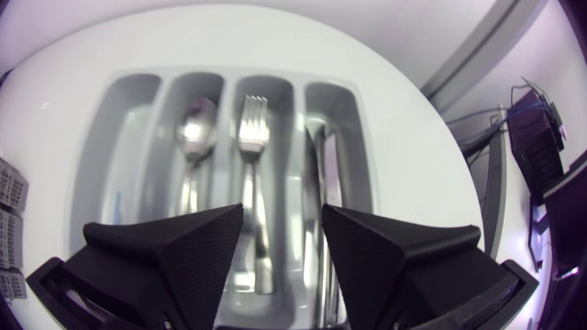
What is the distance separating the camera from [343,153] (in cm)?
21.3

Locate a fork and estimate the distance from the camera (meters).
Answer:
[252,137], 0.205 meters

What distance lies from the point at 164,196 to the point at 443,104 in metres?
0.466

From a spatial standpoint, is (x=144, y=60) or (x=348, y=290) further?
(x=144, y=60)

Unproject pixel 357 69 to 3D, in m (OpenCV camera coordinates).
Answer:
(0.120, -0.142, 0.312)

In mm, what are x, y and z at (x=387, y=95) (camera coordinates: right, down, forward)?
(165, -95, 299)

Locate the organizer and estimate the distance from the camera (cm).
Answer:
(128,101), 19.1 cm

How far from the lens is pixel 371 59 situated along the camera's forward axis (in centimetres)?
33.7

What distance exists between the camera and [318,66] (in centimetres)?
29.5

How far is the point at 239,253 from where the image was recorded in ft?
0.529

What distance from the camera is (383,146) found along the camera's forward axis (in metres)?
0.254

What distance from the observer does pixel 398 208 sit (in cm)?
22.0

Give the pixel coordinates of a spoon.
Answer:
(191,137)

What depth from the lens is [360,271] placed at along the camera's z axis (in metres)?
0.068

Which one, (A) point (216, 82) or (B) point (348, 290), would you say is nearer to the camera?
(B) point (348, 290)

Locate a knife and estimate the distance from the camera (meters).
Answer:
[324,174], 0.212 meters

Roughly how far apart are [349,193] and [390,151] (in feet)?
0.344

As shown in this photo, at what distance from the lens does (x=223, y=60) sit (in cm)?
26.9

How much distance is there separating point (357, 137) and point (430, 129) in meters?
0.204

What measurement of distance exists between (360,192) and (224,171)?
122mm

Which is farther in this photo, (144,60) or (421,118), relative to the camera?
(421,118)
